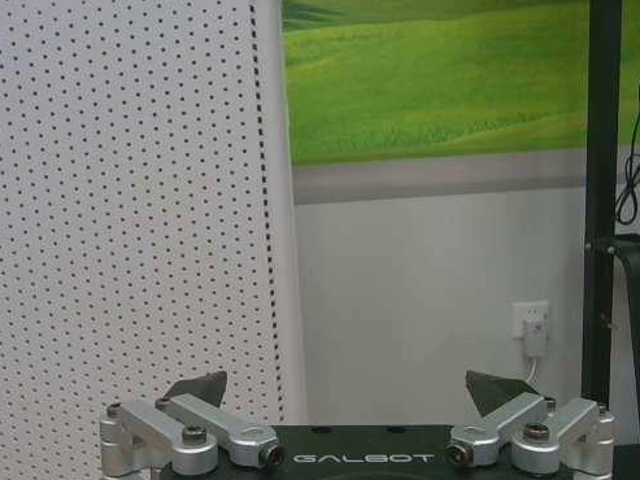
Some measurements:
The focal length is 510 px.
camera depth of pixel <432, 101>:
1130 mm.
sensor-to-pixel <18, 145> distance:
611 mm.
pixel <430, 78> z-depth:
1125 mm.
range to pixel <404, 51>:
1118 mm.
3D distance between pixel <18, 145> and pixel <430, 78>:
824 mm.
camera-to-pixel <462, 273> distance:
1173 mm.
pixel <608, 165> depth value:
1003 mm.
